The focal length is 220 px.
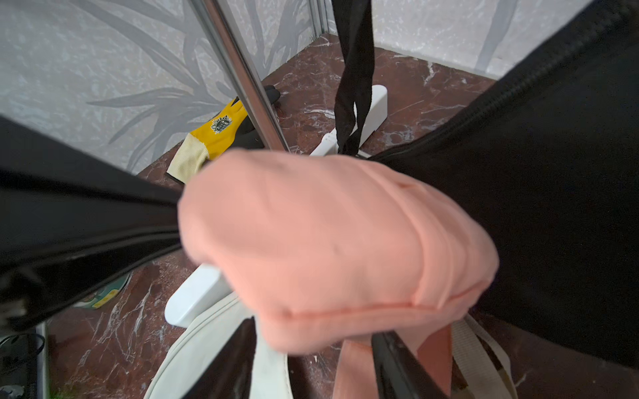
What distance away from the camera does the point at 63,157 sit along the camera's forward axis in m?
0.07

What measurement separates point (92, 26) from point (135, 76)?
7.8 centimetres

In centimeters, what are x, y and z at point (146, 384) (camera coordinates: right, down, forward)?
(-18.1, 18.8, 24.5)

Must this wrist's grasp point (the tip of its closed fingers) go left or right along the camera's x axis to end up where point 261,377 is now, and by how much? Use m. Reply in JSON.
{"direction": "left", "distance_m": 0.047}

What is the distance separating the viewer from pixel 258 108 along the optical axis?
0.19m

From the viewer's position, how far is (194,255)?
0.06 m

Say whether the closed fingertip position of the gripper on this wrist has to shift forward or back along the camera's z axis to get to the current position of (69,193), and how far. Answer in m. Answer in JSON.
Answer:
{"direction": "back", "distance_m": 0.026}

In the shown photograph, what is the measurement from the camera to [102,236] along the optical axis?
0.07 metres

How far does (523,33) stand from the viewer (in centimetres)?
32.1

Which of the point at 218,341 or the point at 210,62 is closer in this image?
the point at 218,341

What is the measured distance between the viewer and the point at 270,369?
0.21 metres

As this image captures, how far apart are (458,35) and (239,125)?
0.40 m

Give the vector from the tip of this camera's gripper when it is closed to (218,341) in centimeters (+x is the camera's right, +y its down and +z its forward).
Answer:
(-9.6, 8.4, 13.3)

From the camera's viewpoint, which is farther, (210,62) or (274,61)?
(274,61)

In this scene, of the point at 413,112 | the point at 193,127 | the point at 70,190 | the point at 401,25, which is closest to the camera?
the point at 70,190

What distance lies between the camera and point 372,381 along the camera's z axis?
12.0 cm

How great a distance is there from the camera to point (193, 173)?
37.4 cm

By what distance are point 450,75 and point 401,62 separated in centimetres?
9.2

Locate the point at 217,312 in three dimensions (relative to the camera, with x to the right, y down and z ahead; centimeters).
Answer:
(-10.0, 11.0, 23.7)

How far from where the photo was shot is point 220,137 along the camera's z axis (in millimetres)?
379

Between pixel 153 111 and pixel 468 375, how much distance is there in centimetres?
61.5

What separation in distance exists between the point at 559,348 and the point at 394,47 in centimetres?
49.5

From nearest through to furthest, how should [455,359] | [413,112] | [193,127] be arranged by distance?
[455,359]
[413,112]
[193,127]

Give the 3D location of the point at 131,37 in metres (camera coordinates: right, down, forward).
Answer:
(-0.312, -0.263, 0.386)

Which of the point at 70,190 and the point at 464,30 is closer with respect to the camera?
the point at 70,190

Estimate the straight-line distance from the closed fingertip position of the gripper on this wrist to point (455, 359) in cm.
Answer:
17.7

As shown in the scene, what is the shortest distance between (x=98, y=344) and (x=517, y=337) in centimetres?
45.9
